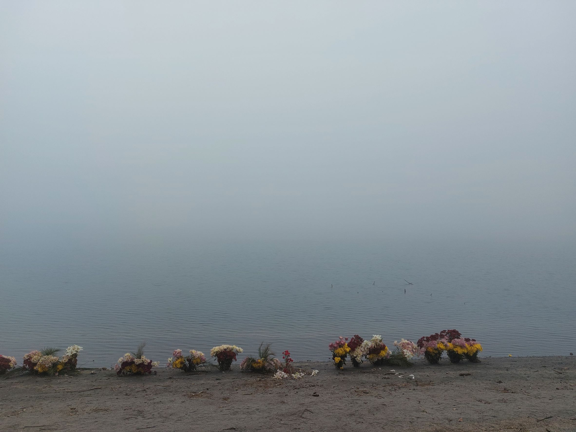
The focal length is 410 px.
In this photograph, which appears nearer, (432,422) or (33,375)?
(432,422)

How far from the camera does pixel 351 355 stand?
1055 centimetres

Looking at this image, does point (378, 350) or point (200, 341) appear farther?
point (200, 341)

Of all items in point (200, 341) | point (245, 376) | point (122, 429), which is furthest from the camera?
point (200, 341)

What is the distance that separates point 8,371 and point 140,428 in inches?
232

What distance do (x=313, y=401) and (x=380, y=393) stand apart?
143 centimetres

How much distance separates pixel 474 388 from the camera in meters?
8.55

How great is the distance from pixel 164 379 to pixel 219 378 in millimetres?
1329

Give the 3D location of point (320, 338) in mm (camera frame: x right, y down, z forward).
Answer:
(1419, 5309, 17875)

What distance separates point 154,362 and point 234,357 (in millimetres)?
2173

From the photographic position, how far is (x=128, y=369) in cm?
1002

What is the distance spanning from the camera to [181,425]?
6.67 meters

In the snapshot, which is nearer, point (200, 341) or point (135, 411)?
point (135, 411)

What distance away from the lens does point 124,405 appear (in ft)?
25.3

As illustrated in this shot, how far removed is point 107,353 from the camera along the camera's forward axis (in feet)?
50.3

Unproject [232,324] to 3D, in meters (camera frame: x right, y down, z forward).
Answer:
(-2.77, 5.40, 20.50)

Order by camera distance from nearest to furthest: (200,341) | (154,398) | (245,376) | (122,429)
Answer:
(122,429)
(154,398)
(245,376)
(200,341)

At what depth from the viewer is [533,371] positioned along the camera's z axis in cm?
999

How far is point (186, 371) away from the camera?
10.4 metres

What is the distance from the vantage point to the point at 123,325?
20609mm

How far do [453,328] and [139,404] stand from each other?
663 inches

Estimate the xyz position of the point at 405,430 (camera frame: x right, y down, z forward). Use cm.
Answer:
(181, 330, 635)

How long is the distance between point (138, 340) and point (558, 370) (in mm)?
14745
